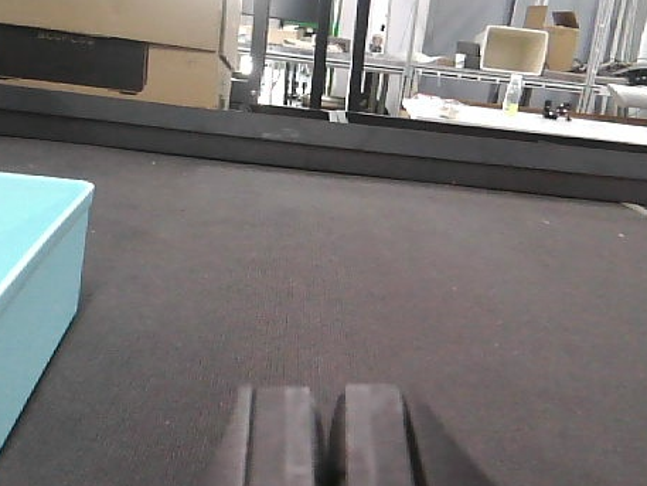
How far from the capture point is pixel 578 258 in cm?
83.9

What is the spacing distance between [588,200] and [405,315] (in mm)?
663

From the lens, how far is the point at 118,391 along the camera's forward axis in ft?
1.459

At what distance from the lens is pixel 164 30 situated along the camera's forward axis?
1097mm

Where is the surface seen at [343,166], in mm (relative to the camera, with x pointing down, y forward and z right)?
(-125, 1148, 32)

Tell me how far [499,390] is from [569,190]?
0.746 metres

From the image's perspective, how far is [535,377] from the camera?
53.1cm

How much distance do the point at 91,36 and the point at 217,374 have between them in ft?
2.619

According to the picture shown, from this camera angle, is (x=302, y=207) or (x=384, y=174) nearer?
(x=302, y=207)

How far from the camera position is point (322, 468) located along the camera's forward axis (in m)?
0.093

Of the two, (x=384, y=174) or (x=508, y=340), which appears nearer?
(x=508, y=340)

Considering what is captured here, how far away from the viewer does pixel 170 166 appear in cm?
105.0

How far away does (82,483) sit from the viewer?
1.173 feet

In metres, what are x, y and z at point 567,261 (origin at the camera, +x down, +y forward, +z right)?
(0.021, 0.821, 0.282)

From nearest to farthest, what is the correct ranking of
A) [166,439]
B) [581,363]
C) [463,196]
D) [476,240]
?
[166,439]
[581,363]
[476,240]
[463,196]

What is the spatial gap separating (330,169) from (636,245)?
0.472 metres

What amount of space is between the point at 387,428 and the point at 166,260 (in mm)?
602

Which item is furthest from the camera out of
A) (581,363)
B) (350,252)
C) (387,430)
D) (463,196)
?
(463,196)

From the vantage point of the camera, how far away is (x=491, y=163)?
115.3 cm

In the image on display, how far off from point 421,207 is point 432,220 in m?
0.062

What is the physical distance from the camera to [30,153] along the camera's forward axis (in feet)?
3.360

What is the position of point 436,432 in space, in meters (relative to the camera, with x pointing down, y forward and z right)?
(0.027, 0.099, 0.016)

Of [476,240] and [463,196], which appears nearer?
[476,240]
